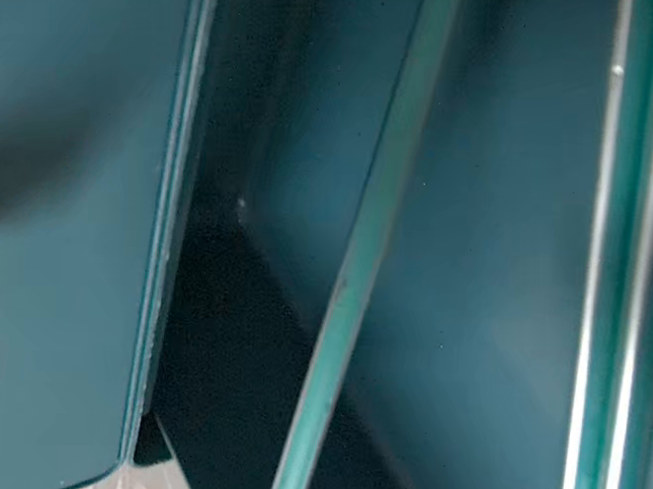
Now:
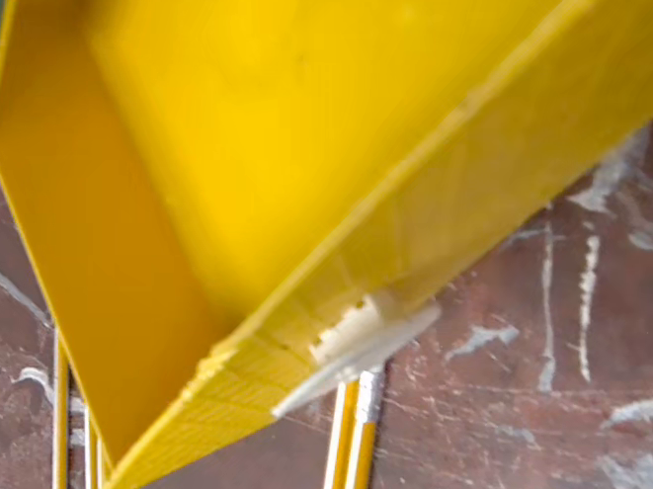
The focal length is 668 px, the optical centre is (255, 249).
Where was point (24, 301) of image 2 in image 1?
out of view
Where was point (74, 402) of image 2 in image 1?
out of view
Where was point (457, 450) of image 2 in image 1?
out of view
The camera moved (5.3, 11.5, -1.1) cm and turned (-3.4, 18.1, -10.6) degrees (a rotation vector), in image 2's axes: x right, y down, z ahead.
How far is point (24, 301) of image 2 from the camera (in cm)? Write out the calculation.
Same point in image 1: out of view, so can't triangulate
Estimated depth ≈ 37.2 cm
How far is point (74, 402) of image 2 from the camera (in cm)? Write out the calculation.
Same point in image 1: out of view, so can't triangulate
Estimated depth ≈ 33.7 cm
